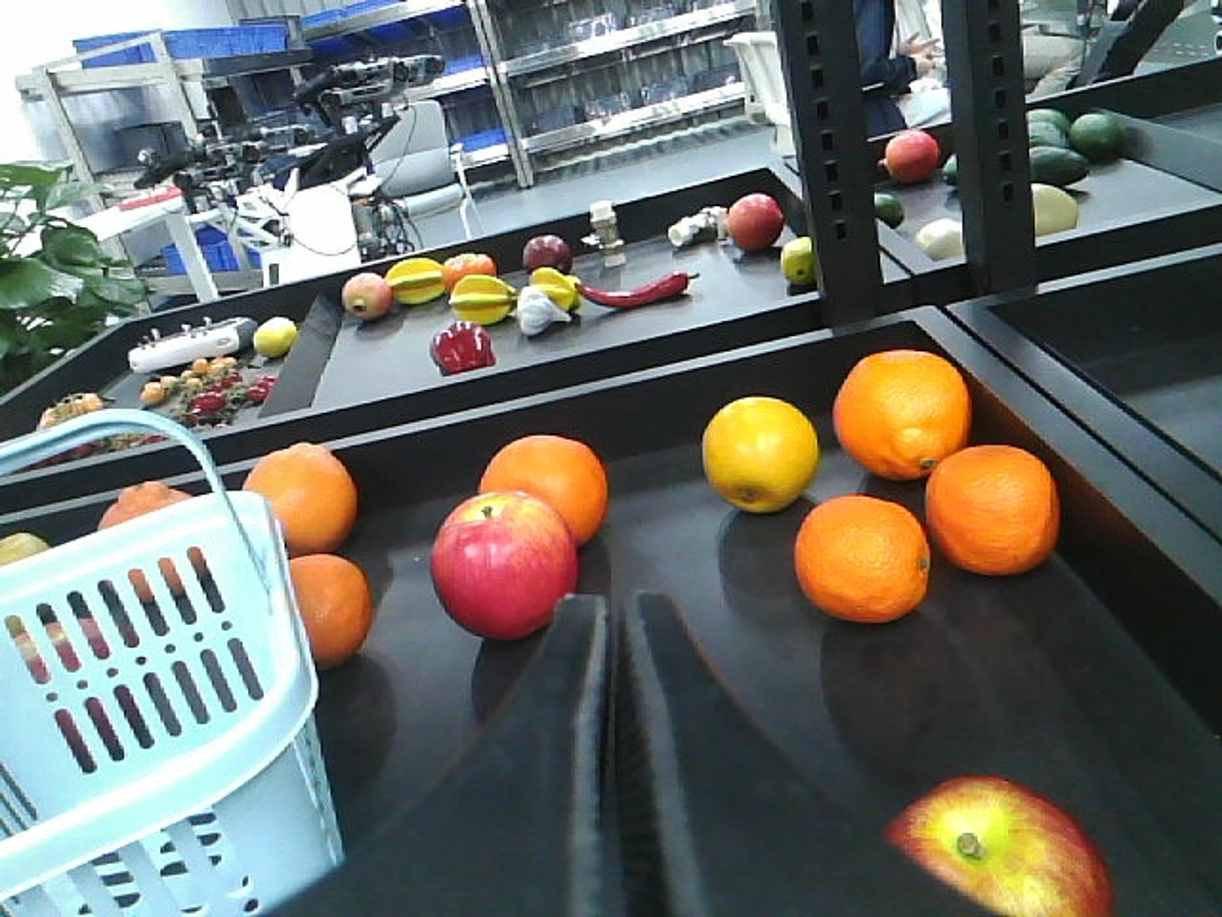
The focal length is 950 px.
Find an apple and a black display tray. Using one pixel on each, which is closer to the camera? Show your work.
Apple: pixel (503, 562), depth ≈ 59.3 cm
Black display tray: pixel (1020, 677), depth ≈ 48.7 cm
Comparison: 48.7 < 59.3
Answer: black display tray
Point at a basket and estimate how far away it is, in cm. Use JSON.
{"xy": [163, 782], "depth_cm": 32.5}
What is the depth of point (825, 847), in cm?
6.7
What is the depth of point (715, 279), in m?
1.303
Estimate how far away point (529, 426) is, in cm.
83.6
